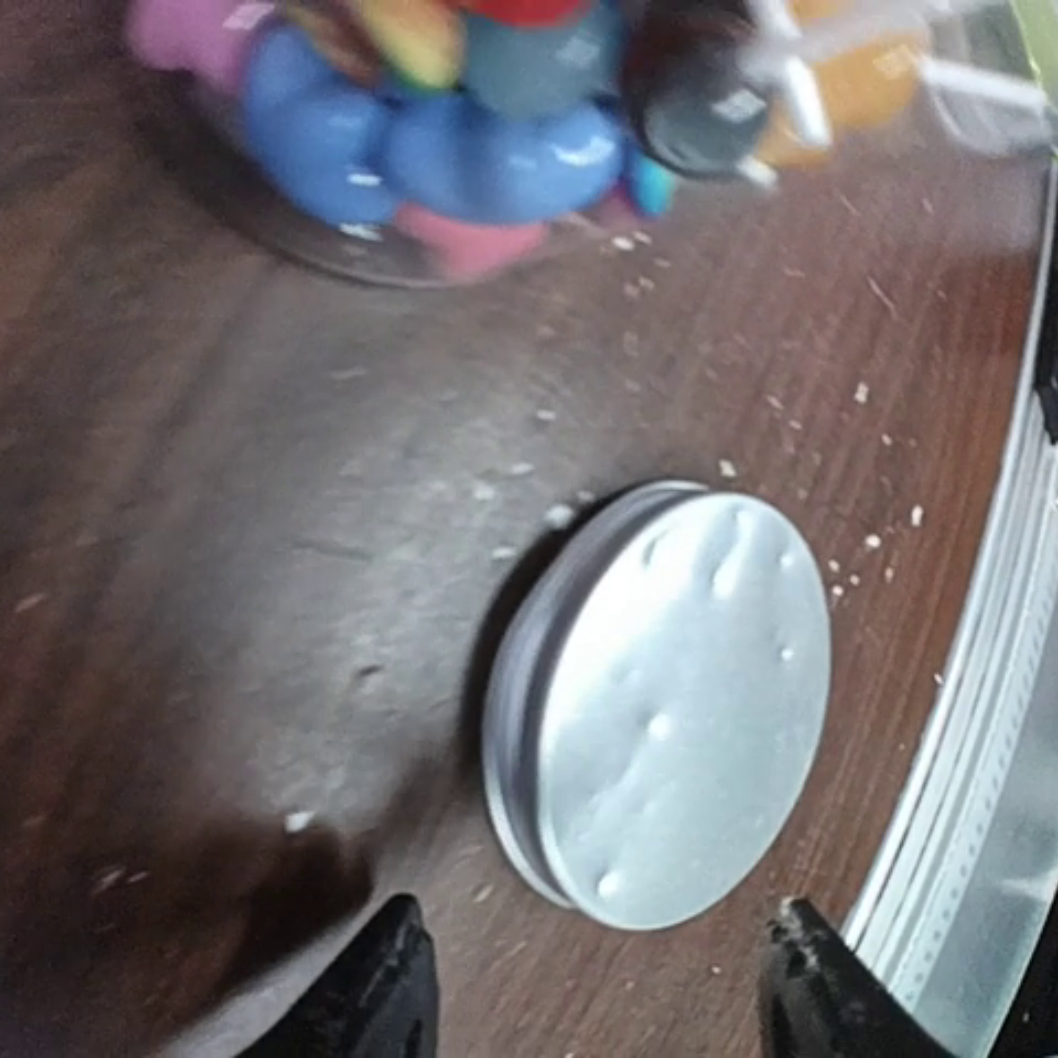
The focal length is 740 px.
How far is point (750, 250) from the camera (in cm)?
14.8
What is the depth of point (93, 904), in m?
0.072
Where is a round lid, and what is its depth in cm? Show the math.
Pixel: (657, 688)
Edge pixels: (568, 902), (752, 499)
Size in pixels = √((752 - 568)² + (902 - 499)²) = 443 px
Real size ≈ 7.7 cm
Distance = focal length · real size / size in pixels = 740 · 7.7 / 443 = 12.9 cm
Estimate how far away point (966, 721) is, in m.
0.275
